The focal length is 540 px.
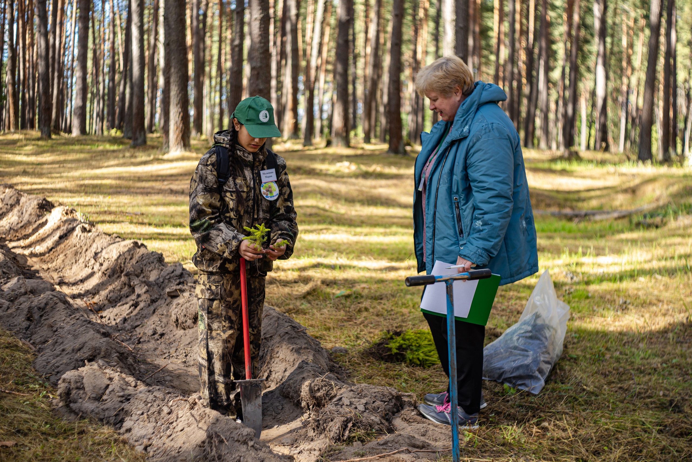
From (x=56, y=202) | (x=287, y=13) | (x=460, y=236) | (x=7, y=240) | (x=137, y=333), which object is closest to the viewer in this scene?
(x=460, y=236)

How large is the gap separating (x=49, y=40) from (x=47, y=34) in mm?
9029

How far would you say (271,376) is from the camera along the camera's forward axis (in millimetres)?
4340

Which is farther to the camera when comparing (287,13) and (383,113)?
(383,113)

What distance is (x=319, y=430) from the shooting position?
3311 mm

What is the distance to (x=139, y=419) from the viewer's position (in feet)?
10.5

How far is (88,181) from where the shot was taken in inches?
514

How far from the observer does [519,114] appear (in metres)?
34.3

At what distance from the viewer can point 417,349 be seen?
4734 millimetres

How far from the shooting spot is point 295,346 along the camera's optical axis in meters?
4.48

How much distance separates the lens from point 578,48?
30.0 meters

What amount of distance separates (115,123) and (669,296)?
3549cm

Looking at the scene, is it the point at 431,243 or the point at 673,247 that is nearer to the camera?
the point at 431,243

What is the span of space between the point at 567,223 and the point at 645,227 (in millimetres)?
1679

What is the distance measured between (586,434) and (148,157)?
15.8m

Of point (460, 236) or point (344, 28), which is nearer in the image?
point (460, 236)

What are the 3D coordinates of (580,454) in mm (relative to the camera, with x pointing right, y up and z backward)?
(1401, -1334, -3197)

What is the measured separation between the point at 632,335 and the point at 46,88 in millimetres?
24033

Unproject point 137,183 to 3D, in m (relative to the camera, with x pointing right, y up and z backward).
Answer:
(-5.09, 1.16, -13.08)

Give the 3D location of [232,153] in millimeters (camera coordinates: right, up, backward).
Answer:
(-690, 470, -3246)

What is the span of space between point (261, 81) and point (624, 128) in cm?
3902

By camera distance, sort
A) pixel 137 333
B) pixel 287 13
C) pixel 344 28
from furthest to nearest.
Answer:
pixel 287 13 > pixel 344 28 > pixel 137 333

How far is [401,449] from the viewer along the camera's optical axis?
291 centimetres
